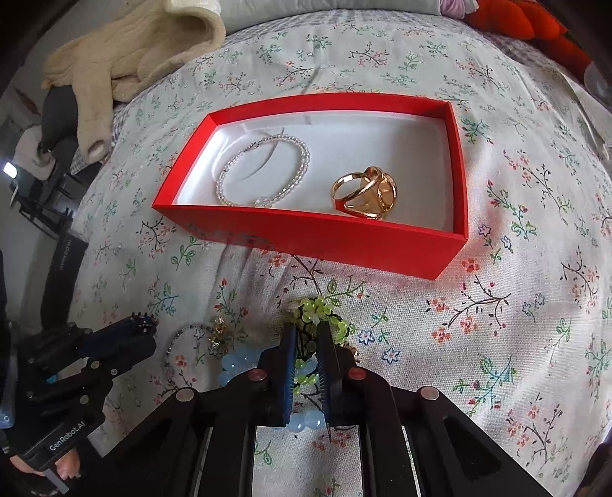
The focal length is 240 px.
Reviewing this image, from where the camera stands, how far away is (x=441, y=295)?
0.116 metres

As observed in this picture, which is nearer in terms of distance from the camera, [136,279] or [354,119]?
[354,119]

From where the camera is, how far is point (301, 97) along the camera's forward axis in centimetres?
12.4

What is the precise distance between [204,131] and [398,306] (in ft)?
0.611

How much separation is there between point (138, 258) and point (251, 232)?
6.12 inches

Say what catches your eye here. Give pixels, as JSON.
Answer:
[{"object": "light-blue bead bracelet", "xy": [237, 363]}, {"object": "beige blanket", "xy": [134, 56]}, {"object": "gold ring", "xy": [365, 194]}, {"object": "pearl bracelet", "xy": [268, 172]}, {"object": "green beaded bracelet", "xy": [316, 312]}]

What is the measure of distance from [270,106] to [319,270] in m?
0.120

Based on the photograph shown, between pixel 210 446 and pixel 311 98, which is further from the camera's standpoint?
pixel 311 98

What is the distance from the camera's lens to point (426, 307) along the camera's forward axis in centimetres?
11.7

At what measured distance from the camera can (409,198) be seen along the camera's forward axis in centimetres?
10.1

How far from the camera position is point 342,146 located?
12.5 cm

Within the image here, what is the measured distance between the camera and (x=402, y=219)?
0.324 ft

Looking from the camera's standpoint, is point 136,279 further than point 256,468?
Yes

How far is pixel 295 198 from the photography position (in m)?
0.123

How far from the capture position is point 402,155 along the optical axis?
11.0 cm

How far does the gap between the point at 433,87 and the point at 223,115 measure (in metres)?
0.233

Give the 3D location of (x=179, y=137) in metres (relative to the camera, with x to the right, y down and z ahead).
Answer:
(-0.176, -0.181, 0.254)

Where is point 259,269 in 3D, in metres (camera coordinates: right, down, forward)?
(-0.032, 0.000, 0.154)
